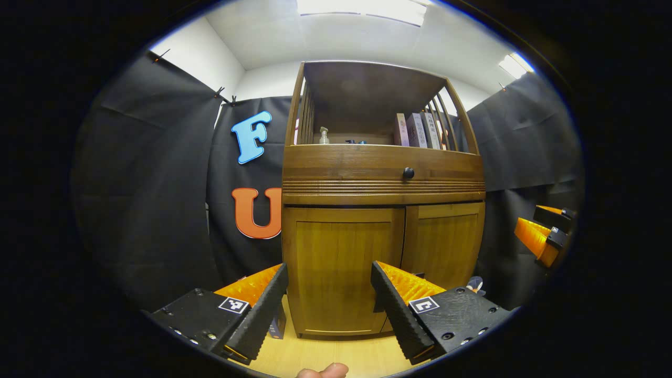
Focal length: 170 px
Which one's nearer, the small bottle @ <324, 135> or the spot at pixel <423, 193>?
Pretty sure it's the spot at pixel <423, 193>.
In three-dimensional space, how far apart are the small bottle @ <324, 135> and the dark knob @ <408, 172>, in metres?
Somewhere around 0.512 m.
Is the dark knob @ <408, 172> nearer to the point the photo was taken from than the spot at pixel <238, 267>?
yes
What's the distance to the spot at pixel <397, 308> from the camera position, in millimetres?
Around 71 mm.
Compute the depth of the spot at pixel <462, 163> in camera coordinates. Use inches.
It's 14.3 in away.
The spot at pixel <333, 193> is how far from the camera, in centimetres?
Roughly 36.3 cm.
